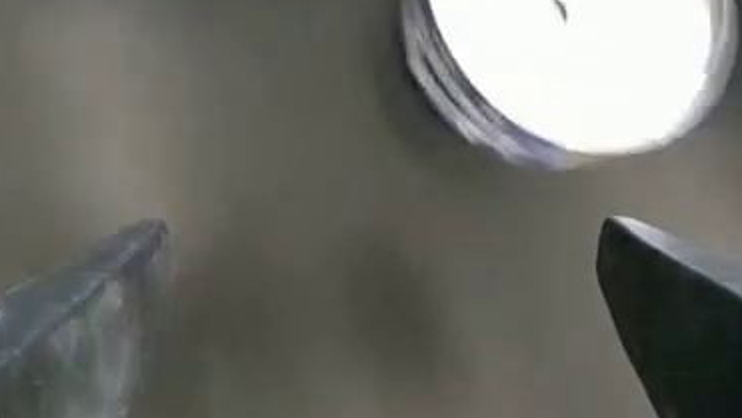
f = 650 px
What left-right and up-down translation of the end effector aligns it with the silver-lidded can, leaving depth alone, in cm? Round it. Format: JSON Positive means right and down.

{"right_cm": 5, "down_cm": -3}

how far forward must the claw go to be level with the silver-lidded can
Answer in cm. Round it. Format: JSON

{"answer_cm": 7}

